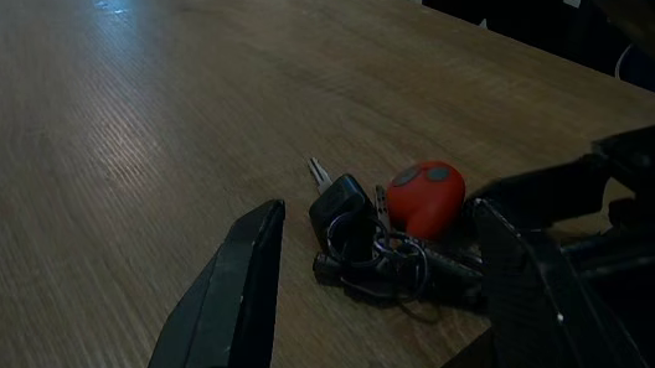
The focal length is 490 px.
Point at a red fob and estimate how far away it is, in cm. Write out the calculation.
Position in the image: (426, 193)
Edge pixels: (395, 177), (455, 217)
Size in pixels = sqrt((455 - 395)^2 + (217 - 177)^2) = 72 px
Real size ≈ 3.7 cm
Distance from the camera = focal length * real size / size in pixels = 490 * 3.7 / 72 = 25.2 cm
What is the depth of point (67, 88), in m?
0.34
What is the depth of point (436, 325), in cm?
20.0
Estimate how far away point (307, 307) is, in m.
0.20
